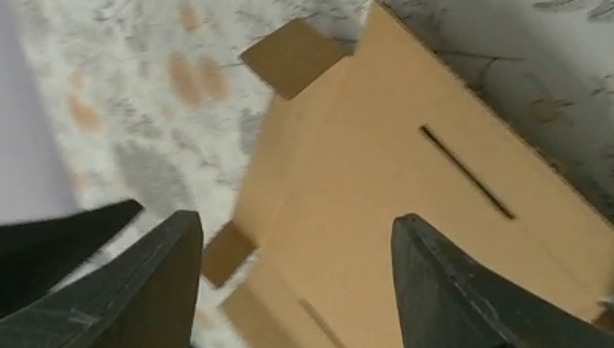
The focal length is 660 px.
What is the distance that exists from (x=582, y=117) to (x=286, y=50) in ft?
0.397

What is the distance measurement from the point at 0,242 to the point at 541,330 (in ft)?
0.790

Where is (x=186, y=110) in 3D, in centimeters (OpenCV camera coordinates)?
(-8.3, -4.4, 44.7)

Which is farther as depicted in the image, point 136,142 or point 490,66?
point 136,142

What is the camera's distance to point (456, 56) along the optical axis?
23.8 cm

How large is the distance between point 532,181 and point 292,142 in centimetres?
14.9

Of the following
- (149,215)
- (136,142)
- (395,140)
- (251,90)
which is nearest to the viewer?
(395,140)

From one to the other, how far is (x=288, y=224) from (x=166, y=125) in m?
0.145

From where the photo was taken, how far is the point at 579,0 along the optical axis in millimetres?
191

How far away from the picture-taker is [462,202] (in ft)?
0.887

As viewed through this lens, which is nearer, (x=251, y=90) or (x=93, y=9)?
(x=251, y=90)

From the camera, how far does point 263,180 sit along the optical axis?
1.291ft

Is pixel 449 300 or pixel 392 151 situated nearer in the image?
pixel 449 300

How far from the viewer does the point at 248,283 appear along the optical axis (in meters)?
0.474

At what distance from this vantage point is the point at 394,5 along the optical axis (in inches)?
9.84

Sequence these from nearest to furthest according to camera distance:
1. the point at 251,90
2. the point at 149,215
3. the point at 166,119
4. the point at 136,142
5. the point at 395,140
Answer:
1. the point at 395,140
2. the point at 251,90
3. the point at 166,119
4. the point at 136,142
5. the point at 149,215

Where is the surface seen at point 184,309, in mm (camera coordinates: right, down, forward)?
(-23, 26, 127)

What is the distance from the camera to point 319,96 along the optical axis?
31.3 cm

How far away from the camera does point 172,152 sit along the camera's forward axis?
0.504 m

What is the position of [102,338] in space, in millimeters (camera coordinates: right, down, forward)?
(-24, 19, 78)

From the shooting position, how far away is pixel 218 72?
386 mm

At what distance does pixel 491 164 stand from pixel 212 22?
18.9 centimetres

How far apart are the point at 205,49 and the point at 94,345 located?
325 millimetres
